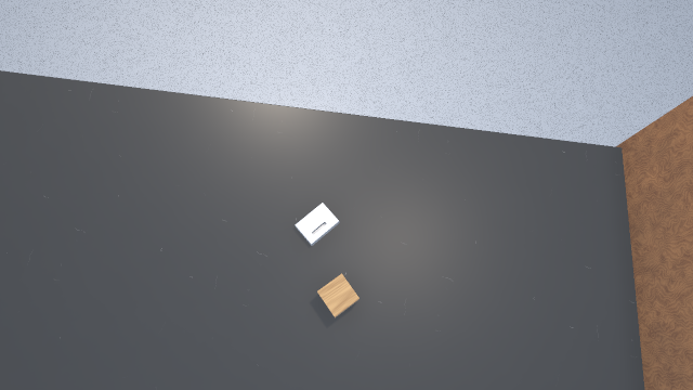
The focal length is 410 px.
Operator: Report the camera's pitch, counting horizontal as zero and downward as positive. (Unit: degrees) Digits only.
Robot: 72
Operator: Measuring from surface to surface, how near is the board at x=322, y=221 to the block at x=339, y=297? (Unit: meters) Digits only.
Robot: 0.081
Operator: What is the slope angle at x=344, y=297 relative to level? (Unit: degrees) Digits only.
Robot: 0
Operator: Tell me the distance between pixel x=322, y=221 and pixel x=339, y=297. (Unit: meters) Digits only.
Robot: 0.152
